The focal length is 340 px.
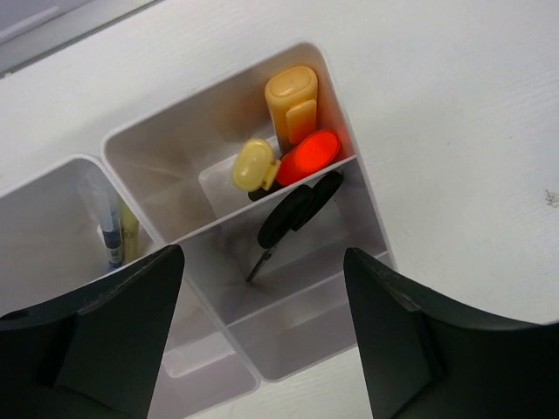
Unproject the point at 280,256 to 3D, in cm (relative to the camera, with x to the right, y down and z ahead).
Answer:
(0.4, 3.2, 26.3)

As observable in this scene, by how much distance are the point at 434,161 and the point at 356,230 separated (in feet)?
0.274

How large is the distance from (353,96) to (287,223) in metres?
0.130

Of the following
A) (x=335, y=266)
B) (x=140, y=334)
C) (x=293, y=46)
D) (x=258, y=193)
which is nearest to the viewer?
(x=140, y=334)

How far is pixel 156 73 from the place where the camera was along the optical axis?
0.263 meters

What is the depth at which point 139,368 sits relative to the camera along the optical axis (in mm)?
106

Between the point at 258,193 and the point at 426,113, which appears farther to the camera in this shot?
the point at 426,113

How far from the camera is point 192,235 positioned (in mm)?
152

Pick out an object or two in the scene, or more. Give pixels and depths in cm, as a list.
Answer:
- black-handled scissors (297, 209): 17.6 cm
- orange marker (307, 157): 15.4 cm
- blue-tipped pen (109, 236): 18.8 cm
- yellow stick (293, 100): 14.3 cm

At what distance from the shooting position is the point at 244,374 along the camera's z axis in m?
0.221

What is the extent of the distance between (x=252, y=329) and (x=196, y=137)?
0.108 m

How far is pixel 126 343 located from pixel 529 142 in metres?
0.292

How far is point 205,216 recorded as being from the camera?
0.771 feet

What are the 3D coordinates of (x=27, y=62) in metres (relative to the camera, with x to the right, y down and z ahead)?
(-0.202, -0.124, 0.274)

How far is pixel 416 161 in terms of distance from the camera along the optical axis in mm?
256

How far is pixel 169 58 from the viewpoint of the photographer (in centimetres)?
26.2

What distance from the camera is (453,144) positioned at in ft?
0.832

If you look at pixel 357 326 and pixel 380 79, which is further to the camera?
pixel 380 79
